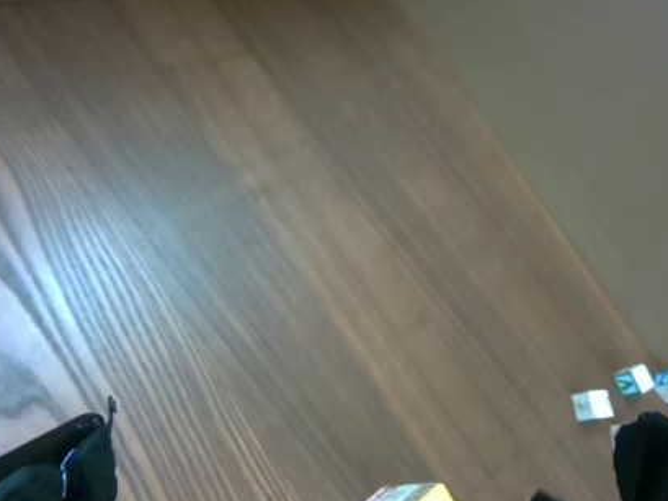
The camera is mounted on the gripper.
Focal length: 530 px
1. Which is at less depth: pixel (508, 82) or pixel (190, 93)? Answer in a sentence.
Between pixel (190, 93) and pixel (508, 82), the nearer to the camera turns out to be pixel (190, 93).
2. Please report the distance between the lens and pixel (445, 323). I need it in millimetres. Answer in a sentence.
The distance from the camera to pixel (445, 323) is 568 millimeters.
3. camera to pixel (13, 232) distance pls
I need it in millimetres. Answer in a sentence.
In this image, the depth of pixel (13, 232) is roughly 429 millimeters.
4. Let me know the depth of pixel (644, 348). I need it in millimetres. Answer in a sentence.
From the viewpoint of this photo, pixel (644, 348) is 690 millimeters away.
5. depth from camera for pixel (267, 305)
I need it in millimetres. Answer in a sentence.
The z-distance from the camera to pixel (267, 305) is 492 millimeters.
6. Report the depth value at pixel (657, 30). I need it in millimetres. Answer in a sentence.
In camera coordinates, pixel (657, 30) has a depth of 525 millimeters.
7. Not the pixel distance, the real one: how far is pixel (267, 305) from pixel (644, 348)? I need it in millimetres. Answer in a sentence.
Between pixel (267, 305) and pixel (644, 348), the distance is 530 millimeters.
